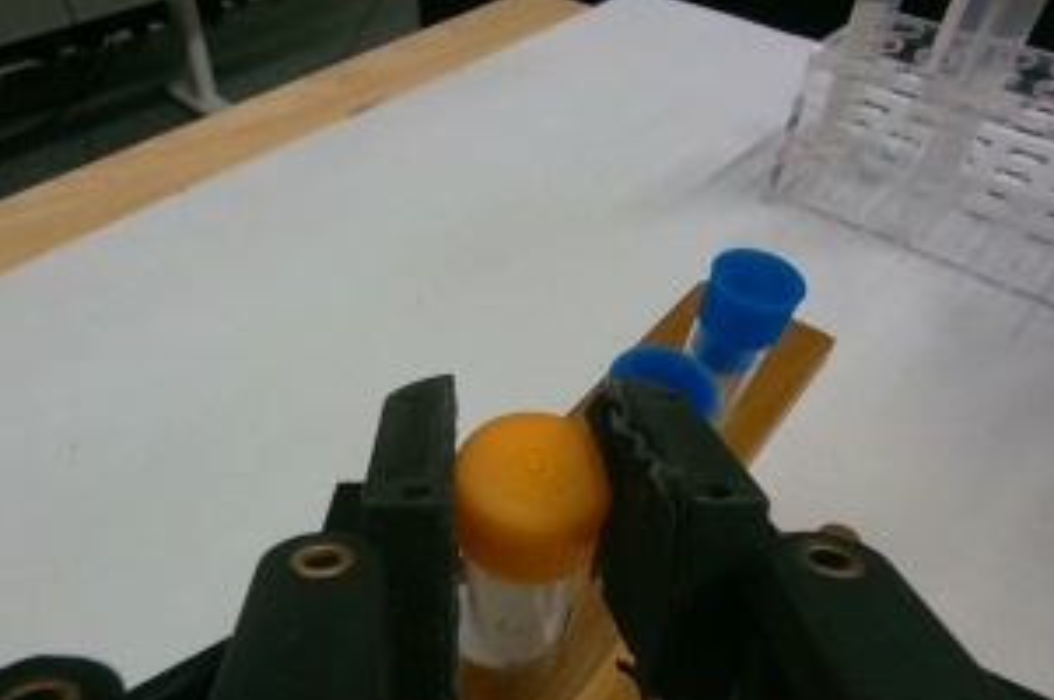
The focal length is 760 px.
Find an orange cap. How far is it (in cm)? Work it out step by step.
Position in the image: (527, 467)
Opposite edges: (532, 414), (532, 582)
Apparent size = 582 − 414 = 168 px
Physical size ≈ 1.9 cm
Distance from the camera = focal length × physical size ÷ apparent size = 760 × 1.9 ÷ 168 = 8.6 cm
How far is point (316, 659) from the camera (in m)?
0.059
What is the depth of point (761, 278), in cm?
13.2
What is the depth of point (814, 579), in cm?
6.7
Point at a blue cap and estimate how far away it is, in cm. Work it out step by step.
Position in the image: (754, 285)
Opposite edges: (735, 348), (767, 252)
Apparent size = √((767 − 735)² + (348 − 252)²) = 101 px
Physical size ≈ 1.8 cm
Distance from the camera = focal length × physical size ÷ apparent size = 760 × 1.8 ÷ 101 = 13.5 cm
